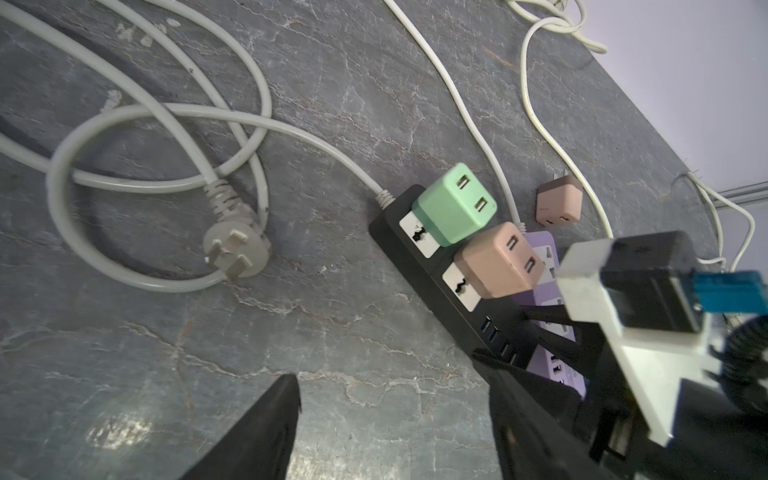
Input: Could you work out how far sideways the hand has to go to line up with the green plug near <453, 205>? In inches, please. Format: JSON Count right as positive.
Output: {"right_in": 1.7}
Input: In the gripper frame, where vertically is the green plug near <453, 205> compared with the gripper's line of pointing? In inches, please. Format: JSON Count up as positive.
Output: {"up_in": 1.1}
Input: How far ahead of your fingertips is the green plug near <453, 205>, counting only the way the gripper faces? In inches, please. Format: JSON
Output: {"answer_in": 3.8}
